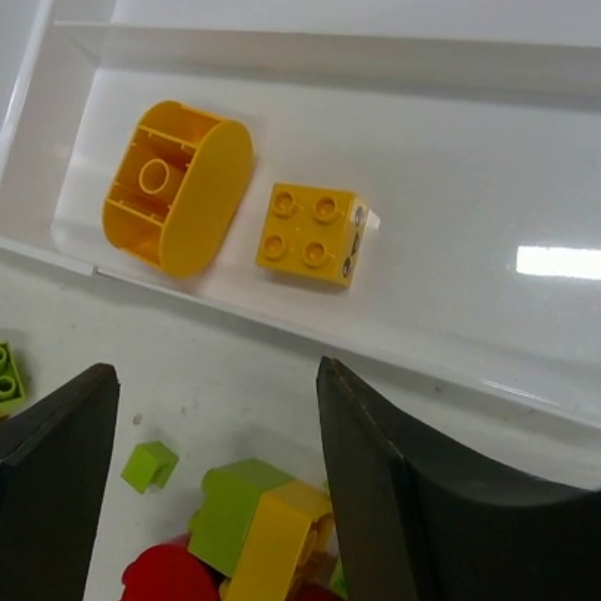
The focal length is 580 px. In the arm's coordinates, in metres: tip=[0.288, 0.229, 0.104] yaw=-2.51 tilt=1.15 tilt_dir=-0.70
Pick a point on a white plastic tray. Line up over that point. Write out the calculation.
White plastic tray: pixel (501, 95)
Going straight down, the gripper lands at: (325, 389)
Error right in the picture ~ 0.071 m
Error up in the picture ~ 0.097 m
Picture right, in the arm's axes = (cos(yaw), sin(yaw)) = (cos(-2.51), sin(-2.51)) = (-0.807, -0.590)
Picture up, in the arm's axes = (-sin(yaw), cos(yaw)) = (0.590, -0.807)
Move = error right * picture right + error up * picture up = 0.071 * (-0.807, -0.590) + 0.097 * (0.590, -0.807) = (0.000, -0.120) m
Goal = tip + move = (0.288, 0.229) + (0.000, -0.120) = (0.288, 0.109) m
Distance to move = sqrt(0.000**2 + (-0.120)**2) = 0.120 m
Lined up already (within 0.02 m)? 0.120 >= 0.02, so no
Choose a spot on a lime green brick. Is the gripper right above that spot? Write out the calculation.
Lime green brick: pixel (232, 486)
Going straight down, the gripper lands at: (325, 389)
Error right in the picture ~ -0.024 m
Error up in the picture ~ -0.033 m
Picture right, in the arm's axes = (cos(yaw), sin(yaw)) = (cos(-2.51), sin(-2.51)) = (-0.807, -0.590)
Picture up, in the arm's axes = (-sin(yaw), cos(yaw)) = (0.590, -0.807)
Move = error right * picture right + error up * picture up = -0.024 * (-0.807, -0.590) + (-0.033) * (0.590, -0.807) = (0.000, 0.041) m
Goal = tip + move = (0.288, 0.229) + (0.000, 0.041) = (0.288, 0.270) m
Distance to move = sqrt(0.000**2 + 0.041**2) = 0.041 m
Lined up (within 0.02 m)? 0.041 >= 0.02, so no
